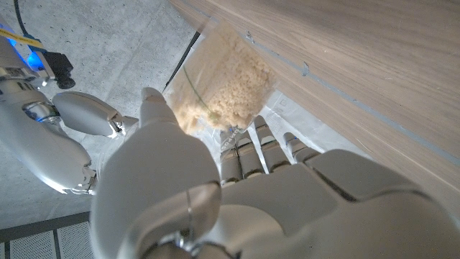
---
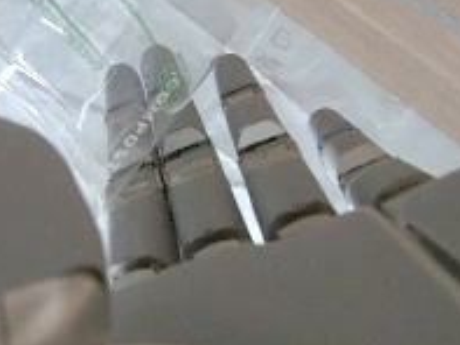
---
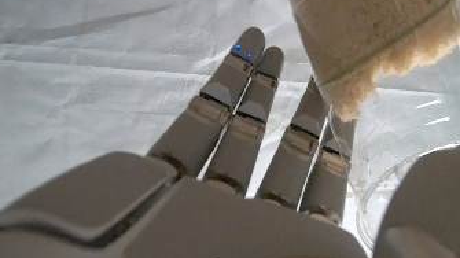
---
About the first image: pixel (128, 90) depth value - 95 centimeters
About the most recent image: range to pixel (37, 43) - 52 centimeters
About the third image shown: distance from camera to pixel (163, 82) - 56 centimeters
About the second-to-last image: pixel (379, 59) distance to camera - 52 centimeters
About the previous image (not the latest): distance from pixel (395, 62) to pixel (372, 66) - 7 centimeters
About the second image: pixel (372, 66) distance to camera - 56 centimeters
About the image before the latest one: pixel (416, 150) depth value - 59 centimeters
